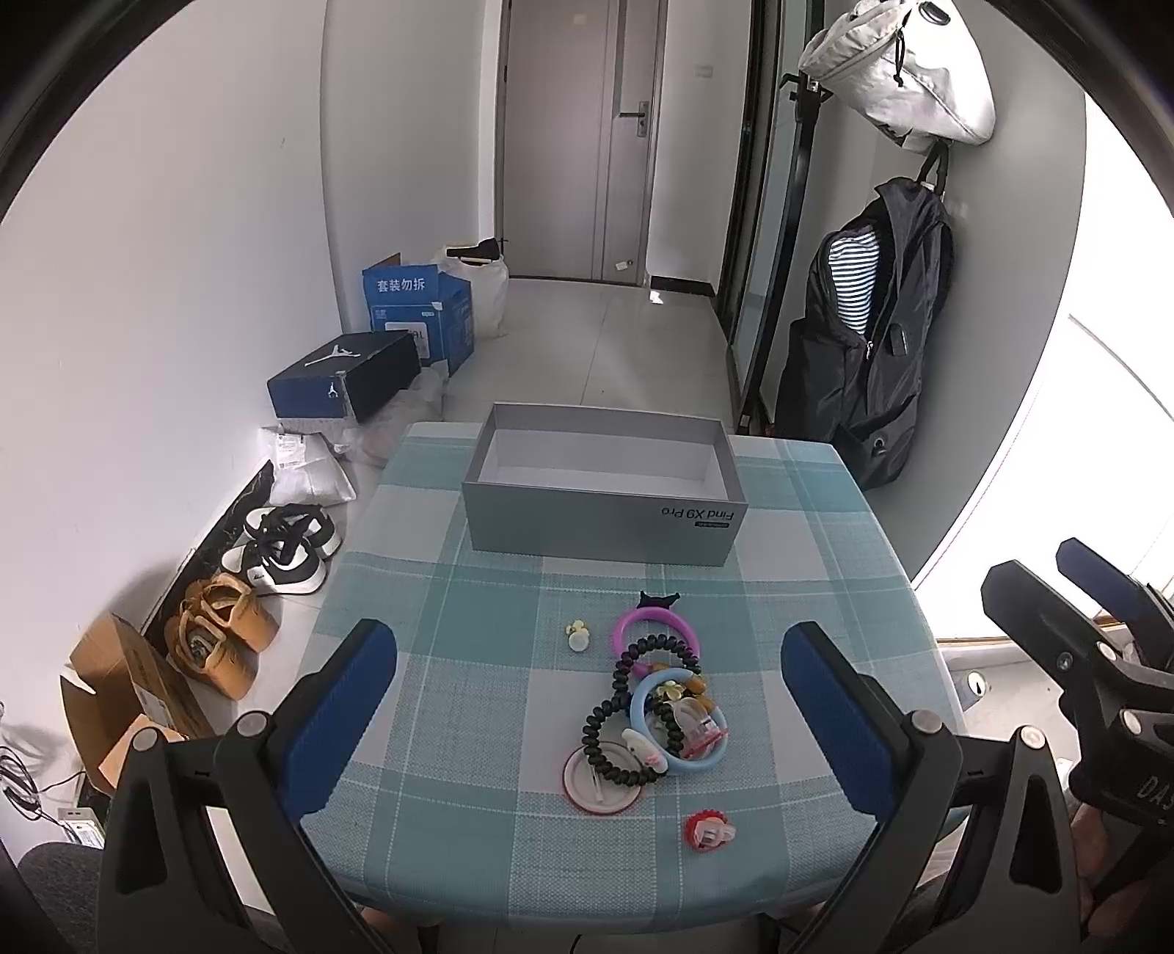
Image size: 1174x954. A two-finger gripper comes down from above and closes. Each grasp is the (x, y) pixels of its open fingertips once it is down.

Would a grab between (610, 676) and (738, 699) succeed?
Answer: No

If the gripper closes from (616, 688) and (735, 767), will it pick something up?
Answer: Yes

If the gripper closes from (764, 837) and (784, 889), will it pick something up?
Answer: No

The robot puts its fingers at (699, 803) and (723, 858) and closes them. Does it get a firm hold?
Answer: Yes

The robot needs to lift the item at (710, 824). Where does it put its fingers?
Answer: [[697, 799], [717, 866]]

